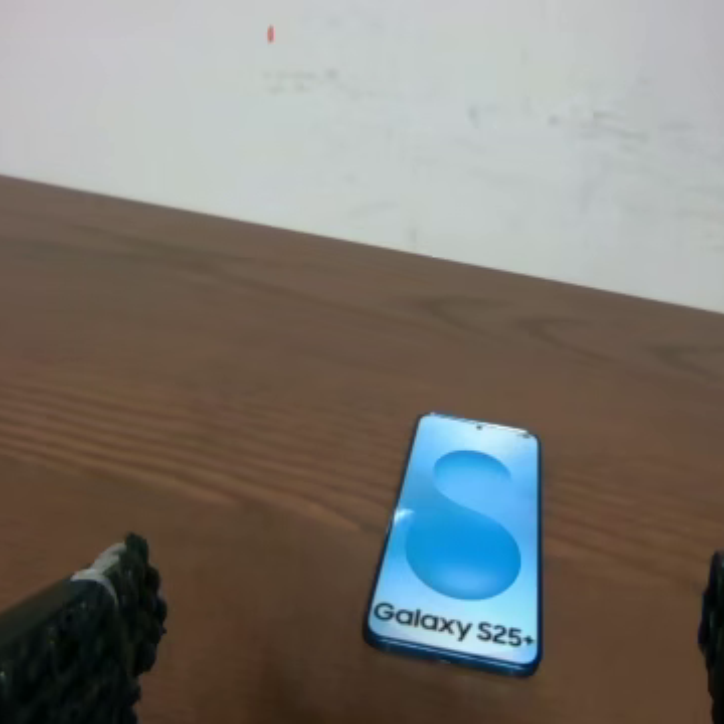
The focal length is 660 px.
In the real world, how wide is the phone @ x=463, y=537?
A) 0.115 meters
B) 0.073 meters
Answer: B)
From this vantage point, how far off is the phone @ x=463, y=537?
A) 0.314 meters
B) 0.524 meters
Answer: A)
